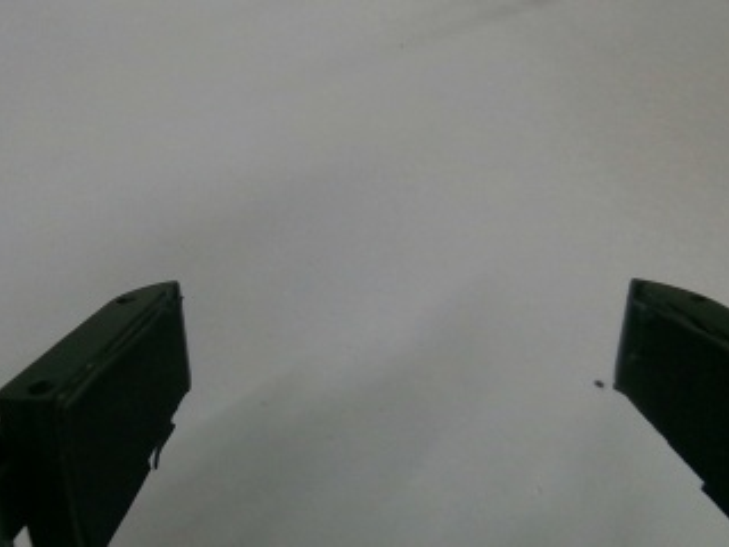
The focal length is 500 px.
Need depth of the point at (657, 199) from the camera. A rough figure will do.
It's about 190 millimeters away.

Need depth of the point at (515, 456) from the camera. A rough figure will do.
It's about 128 millimeters away.

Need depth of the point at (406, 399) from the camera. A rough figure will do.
It's about 134 millimeters away.

